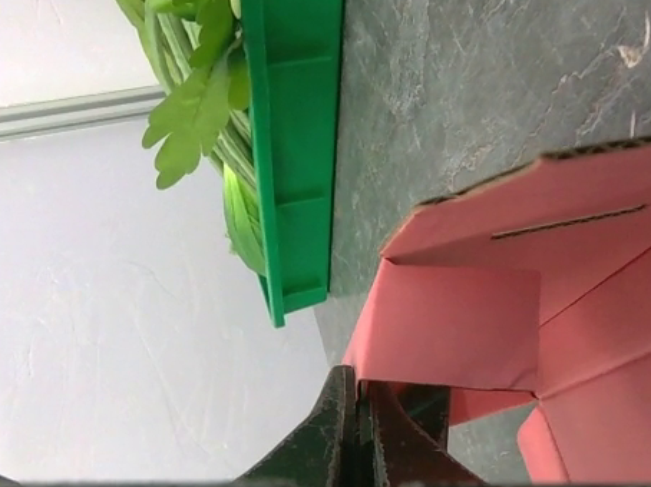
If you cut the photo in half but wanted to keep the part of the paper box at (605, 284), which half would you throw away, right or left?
left
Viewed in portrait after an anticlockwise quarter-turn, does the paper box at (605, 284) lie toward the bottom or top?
top
